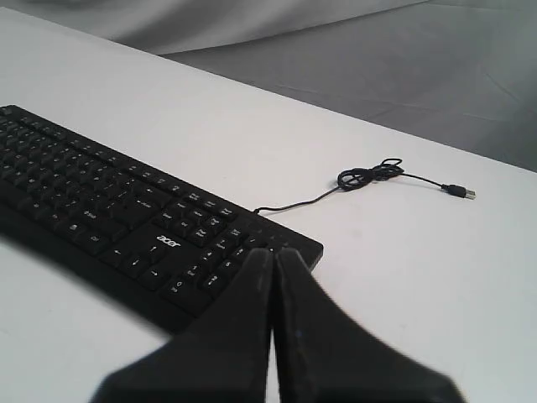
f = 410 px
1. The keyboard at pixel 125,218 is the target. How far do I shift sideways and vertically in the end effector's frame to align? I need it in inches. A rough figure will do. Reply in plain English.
Shift 5 in to the left and 3 in down.
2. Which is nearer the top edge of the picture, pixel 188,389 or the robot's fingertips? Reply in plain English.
The robot's fingertips are nearer the top of the picture than pixel 188,389.
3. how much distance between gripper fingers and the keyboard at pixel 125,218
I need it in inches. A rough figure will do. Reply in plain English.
11 in from the fingertips.
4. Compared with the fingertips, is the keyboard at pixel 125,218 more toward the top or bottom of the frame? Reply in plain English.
The keyboard at pixel 125,218 is closer to the top edge than the fingertips.
